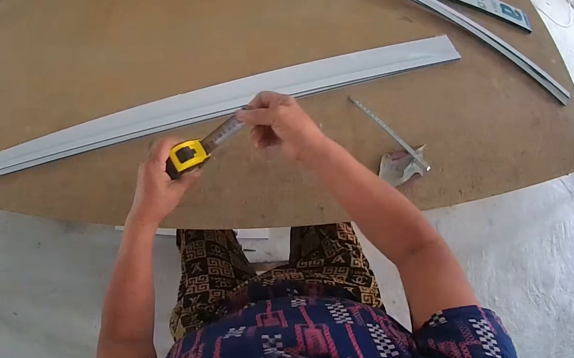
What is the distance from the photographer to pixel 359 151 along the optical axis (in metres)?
0.523

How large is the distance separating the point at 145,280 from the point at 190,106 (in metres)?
0.283

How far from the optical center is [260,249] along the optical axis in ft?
3.459

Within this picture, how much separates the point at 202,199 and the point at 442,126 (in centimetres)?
48.1

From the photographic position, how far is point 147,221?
0.379 metres

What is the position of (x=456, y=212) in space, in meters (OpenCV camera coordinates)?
(0.709, 0.170, 1.125)

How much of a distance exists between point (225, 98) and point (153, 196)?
0.198m

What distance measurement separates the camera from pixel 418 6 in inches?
24.15

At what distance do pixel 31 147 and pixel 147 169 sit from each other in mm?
339

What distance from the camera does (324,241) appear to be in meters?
0.551

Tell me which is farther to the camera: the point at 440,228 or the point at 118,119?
the point at 440,228

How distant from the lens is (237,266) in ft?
1.941

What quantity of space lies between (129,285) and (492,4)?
106.6 centimetres

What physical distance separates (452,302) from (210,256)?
44.1cm

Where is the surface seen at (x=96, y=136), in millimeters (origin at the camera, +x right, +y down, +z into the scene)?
(-345, -64, 469)

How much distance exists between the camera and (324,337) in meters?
0.228

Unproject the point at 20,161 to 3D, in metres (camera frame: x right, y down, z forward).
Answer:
(-0.568, -0.003, 0.461)

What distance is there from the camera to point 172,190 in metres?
0.401

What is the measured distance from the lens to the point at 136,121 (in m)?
0.466
